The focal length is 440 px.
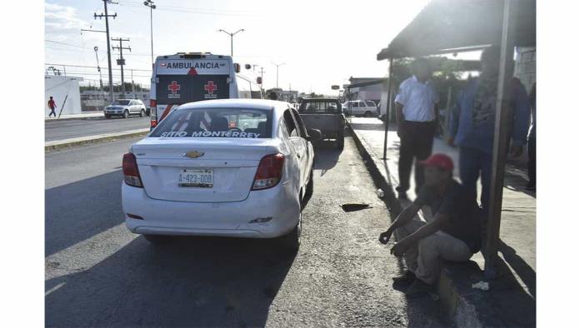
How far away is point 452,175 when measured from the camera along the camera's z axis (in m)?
2.65

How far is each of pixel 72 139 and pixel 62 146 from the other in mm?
1754

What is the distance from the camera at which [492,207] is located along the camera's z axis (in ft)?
10.2

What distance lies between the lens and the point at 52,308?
128 inches

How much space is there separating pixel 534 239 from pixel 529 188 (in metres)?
0.52

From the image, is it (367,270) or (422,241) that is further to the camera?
(367,270)

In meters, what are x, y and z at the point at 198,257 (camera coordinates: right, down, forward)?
(-0.90, 0.92, 4.29)

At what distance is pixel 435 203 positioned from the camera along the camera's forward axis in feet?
9.78

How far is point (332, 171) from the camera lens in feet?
31.7

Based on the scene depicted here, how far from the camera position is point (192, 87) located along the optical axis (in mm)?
10438

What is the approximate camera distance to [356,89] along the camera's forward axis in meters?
4.07

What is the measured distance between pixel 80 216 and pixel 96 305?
2692 mm

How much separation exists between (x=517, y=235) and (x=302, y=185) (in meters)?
2.26

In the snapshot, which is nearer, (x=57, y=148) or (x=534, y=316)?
(x=534, y=316)

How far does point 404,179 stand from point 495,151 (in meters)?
0.69

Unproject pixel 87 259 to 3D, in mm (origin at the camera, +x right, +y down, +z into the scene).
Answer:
(-1951, 921, 4207)

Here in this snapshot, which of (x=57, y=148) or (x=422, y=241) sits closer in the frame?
(x=422, y=241)

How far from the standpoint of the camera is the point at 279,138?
4289mm

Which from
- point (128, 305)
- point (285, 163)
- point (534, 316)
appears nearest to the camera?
point (534, 316)

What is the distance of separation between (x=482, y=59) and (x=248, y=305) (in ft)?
7.81

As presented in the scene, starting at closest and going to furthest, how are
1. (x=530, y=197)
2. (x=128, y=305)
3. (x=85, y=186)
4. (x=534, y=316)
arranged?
(x=534, y=316) → (x=128, y=305) → (x=530, y=197) → (x=85, y=186)

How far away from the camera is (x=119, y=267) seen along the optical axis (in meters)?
4.02

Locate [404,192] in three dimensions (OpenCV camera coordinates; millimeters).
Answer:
(789, 198, 3002)
